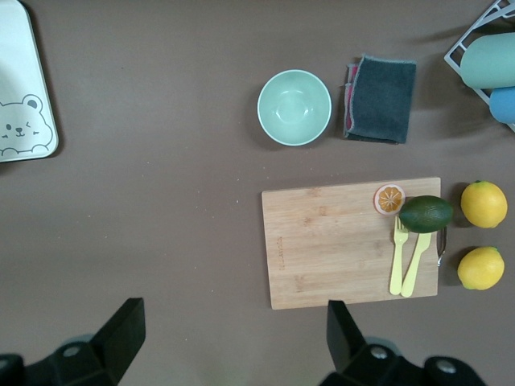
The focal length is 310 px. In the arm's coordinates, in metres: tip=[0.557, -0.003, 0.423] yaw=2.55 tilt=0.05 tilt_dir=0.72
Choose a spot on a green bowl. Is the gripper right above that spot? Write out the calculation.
Green bowl: at (294, 102)
Where the gripper would land: (254, 189)
Offset right in the picture ≈ 0.071 m
Offset up in the picture ≈ 0.154 m
Picture right, in the arm's axes = (cos(yaw), sin(yaw)) = (cos(2.55), sin(2.55)) = (-0.830, 0.558)
Picture up, in the arm's axes = (-sin(yaw), cos(yaw)) = (-0.558, -0.830)
Move = offset right × picture right + offset up × picture up = 0.071 × (-0.830, 0.558) + 0.154 × (-0.558, -0.830) = (-0.145, -0.088) m
New position = tip + move = (0.557, -0.003) + (-0.145, -0.088) = (0.412, -0.091) m
Distance to move = √((-0.145)² + (-0.088)²) = 0.170 m
Lined up (within 0.02 m)? 0.170 ≥ 0.02, so no
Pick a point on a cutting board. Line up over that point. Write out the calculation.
Cutting board: at (330, 243)
Where the gripper would land: (254, 189)
Offset right in the picture ≈ 0.143 m
Offset up in the picture ≈ -0.103 m
Picture right, in the arm's axes = (cos(yaw), sin(yaw)) = (cos(2.55), sin(2.55)) = (-0.830, 0.558)
Picture up, in the arm's axes = (-sin(yaw), cos(yaw)) = (-0.558, -0.830)
Move = offset right × picture right + offset up × picture up = 0.143 × (-0.830, 0.558) + (-0.103) × (-0.558, -0.830) = (-0.061, 0.165) m
New position = tip + move = (0.557, -0.003) + (-0.061, 0.165) = (0.496, 0.162) m
Distance to move = √((-0.061)² + 0.165²) = 0.176 m
Lined up before the move (within 0.02 m)? 0.176 ≥ 0.02, so no
